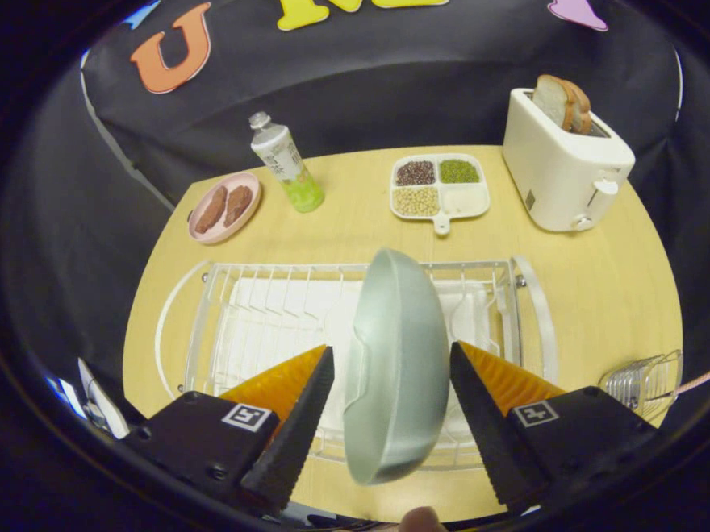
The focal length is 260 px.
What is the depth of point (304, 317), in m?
0.334
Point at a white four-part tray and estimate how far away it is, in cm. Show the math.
Position in the image: (439, 185)
Edges: (390, 194), (488, 194)
Span in the image = 488 - 390 = 98 px
True span ≈ 17.3 cm
Depth = focal length · true span / span in the image = 260 · 17.3 / 98 = 45.9 cm
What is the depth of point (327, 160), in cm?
57.3
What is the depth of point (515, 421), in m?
0.060
